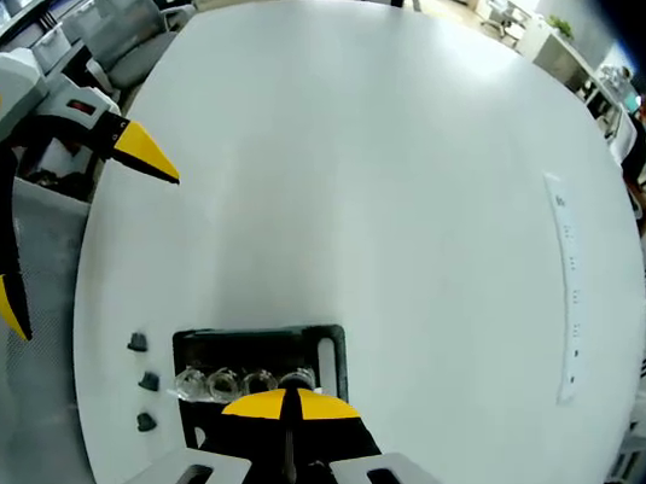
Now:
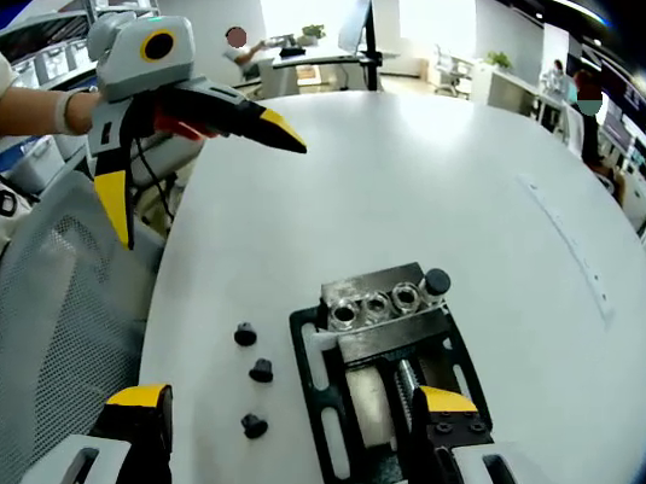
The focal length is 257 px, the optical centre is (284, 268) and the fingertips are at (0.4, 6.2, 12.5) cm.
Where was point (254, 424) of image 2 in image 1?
[145, 422]
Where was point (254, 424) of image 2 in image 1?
[144, 421]
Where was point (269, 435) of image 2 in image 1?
[156, 430]
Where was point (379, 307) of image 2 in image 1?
[226, 390]
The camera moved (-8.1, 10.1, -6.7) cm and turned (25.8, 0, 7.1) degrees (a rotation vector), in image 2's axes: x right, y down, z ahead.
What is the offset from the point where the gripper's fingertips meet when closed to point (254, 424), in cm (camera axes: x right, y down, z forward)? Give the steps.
Match in image 1: (145, 422)
Lens distortion: too large to triangulate
Estimated depth ~ 15.7 cm
Right of the camera ~ -2.1 cm
Down from the camera ~ 11.1 cm
From the fingertips = (right, down, depth) - fingertips = (-2.1, 11.1, 15.7) - (0.4, 6.2, 12.5) = (-2.5, 4.9, 3.2) cm
Between the fingers? no
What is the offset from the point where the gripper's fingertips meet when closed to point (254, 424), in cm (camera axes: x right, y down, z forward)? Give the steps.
Match in image 1: (144, 421)
Lens distortion: too large to triangulate
Estimated depth ~ 15.7 cm
Right of the camera ~ -2.2 cm
Down from the camera ~ 11.1 cm
From the fingertips = (right, down, depth) - fingertips = (-2.2, 11.1, 15.7) - (0.4, 6.2, 12.5) = (-2.6, 4.9, 3.2) cm
Between the fingers? no
